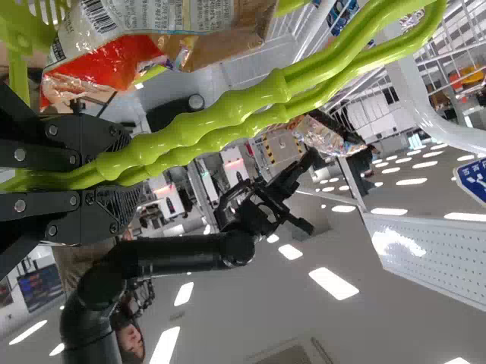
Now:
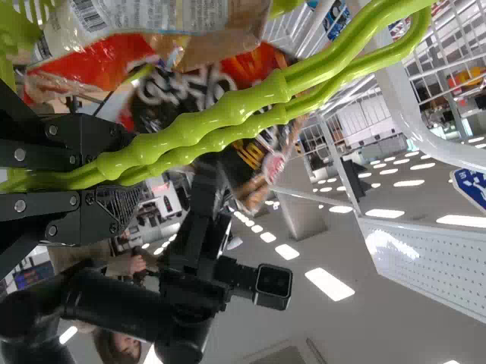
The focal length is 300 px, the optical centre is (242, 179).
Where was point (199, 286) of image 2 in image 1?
moved
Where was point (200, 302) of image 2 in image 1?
moved
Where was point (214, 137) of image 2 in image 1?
moved
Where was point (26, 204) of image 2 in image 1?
on the gripper
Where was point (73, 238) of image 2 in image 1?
on the gripper
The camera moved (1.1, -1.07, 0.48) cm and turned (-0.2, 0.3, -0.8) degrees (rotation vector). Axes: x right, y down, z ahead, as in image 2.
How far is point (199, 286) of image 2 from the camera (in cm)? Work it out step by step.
Same point in image 1: it moved, so can't triangulate
Depth by eye ≈ 30.7 cm
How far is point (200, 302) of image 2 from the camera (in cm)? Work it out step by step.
Same point in image 1: it moved, so can't triangulate
Depth by eye ≈ 30.8 cm
